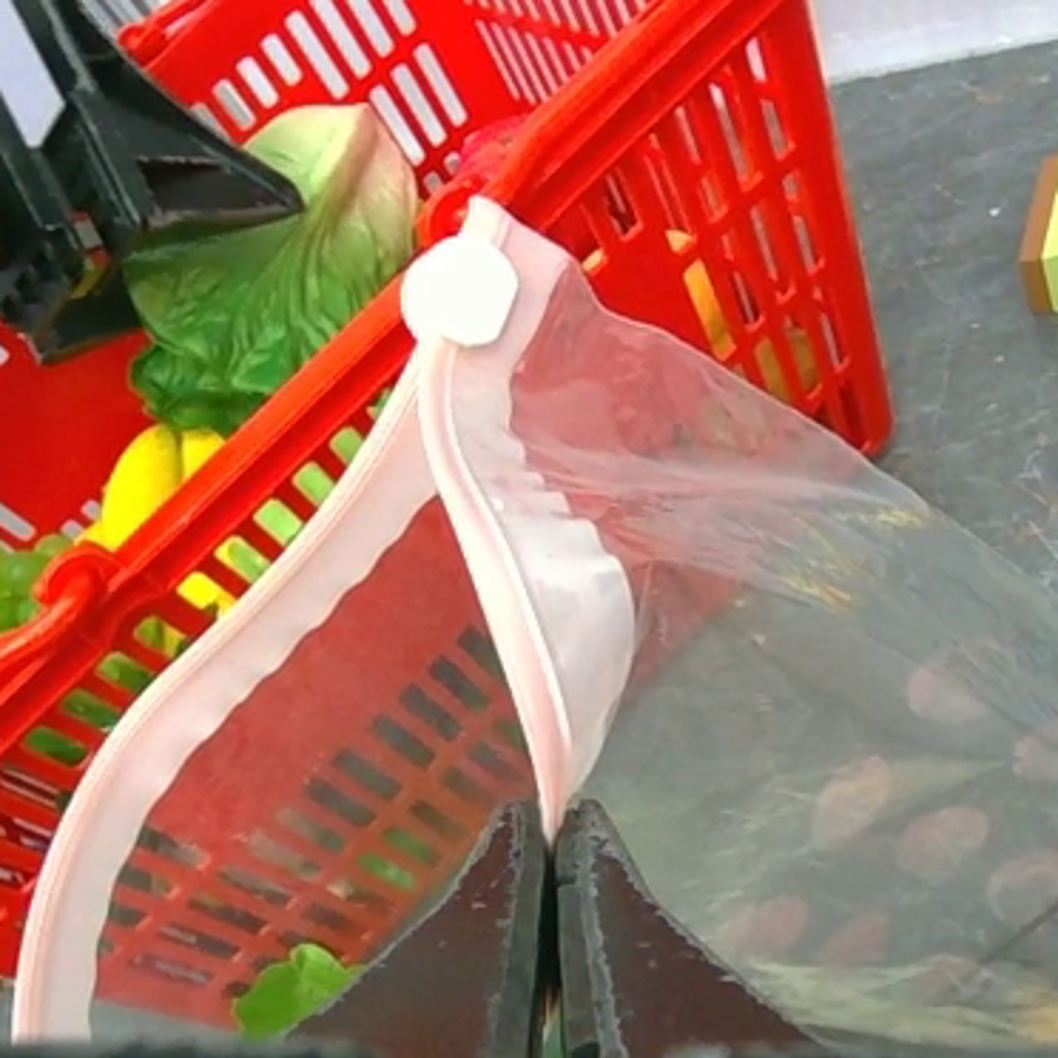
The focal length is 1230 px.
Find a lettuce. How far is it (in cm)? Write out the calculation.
Location: (248, 297)
Endpoints: (136, 389), (392, 139)
Apparent size = √((392 − 136)² + (389 − 139)²) = 358 px
True size ≈ 14.9 cm
Distance from the camera = focal length × true size ÷ apparent size = 1230 × 14.9 ÷ 358 = 51.2 cm
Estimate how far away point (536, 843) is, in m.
0.128
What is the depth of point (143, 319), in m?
0.495
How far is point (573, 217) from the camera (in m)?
0.360
